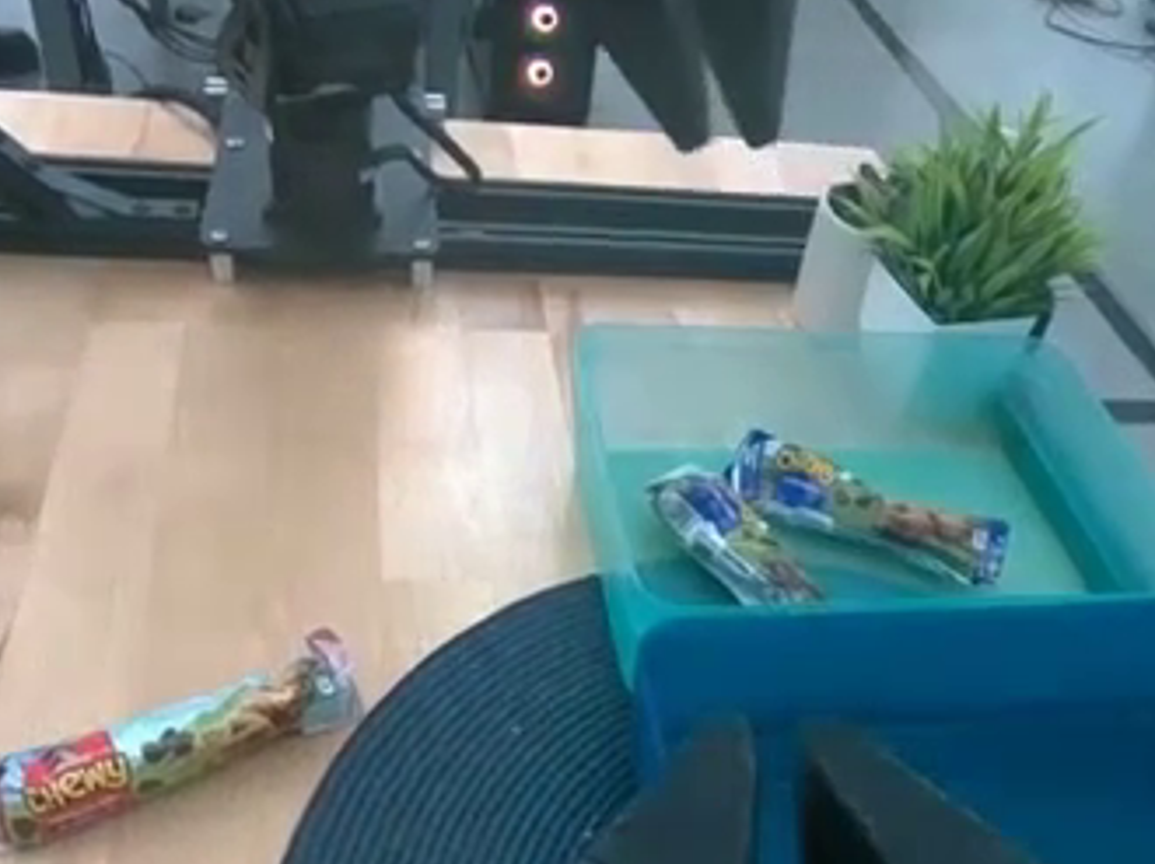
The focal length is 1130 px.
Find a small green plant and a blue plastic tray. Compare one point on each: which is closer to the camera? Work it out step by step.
Small green plant: pixel (964, 215), depth: about 56.3 cm
Blue plastic tray: pixel (1111, 722), depth: about 50.2 cm
Compare the depths: 50.2 < 56.3
Closer to the camera: blue plastic tray
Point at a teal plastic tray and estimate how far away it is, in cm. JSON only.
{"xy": [964, 421], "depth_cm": 63.2}
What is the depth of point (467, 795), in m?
0.427
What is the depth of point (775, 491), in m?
0.543
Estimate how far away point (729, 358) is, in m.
0.581
